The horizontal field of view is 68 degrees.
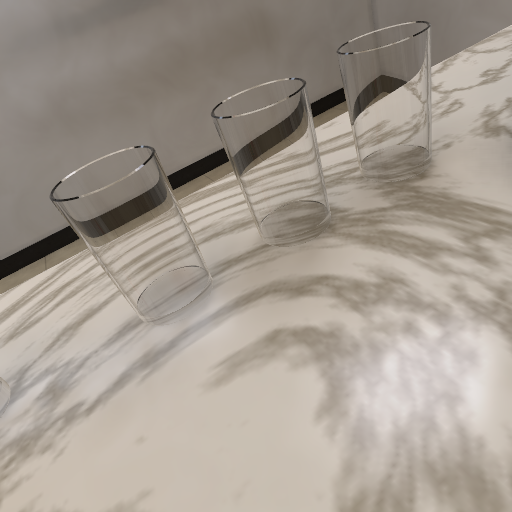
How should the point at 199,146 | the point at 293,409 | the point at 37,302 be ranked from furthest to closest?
the point at 199,146, the point at 37,302, the point at 293,409

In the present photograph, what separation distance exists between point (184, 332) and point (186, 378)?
0.035 m

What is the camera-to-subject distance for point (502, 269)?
19.1 cm

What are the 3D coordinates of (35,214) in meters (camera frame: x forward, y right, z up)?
(2.652, -1.548, 0.291)

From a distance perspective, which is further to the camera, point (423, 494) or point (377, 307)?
point (377, 307)

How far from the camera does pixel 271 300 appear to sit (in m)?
0.225

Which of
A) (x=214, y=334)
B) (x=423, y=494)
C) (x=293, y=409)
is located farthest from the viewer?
(x=214, y=334)

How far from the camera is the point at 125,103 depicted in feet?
8.670

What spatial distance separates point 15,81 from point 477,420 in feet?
9.509

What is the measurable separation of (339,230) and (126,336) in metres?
0.157

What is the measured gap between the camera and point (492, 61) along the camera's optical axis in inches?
16.71

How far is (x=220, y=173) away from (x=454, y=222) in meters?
2.883

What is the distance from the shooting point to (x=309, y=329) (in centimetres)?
19.8

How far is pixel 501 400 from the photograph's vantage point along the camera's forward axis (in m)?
0.142

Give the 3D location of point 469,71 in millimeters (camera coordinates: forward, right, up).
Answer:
(422, 238, 206)

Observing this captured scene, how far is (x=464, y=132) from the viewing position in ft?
1.033

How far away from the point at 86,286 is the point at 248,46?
304.9 centimetres

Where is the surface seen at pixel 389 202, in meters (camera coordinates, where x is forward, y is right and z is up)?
(0.268, 0.095, 0.038)

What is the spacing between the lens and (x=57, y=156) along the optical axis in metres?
2.575

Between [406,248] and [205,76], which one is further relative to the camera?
[205,76]

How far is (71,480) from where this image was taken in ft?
0.561

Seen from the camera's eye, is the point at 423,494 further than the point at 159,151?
No

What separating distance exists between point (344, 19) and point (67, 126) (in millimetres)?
2382
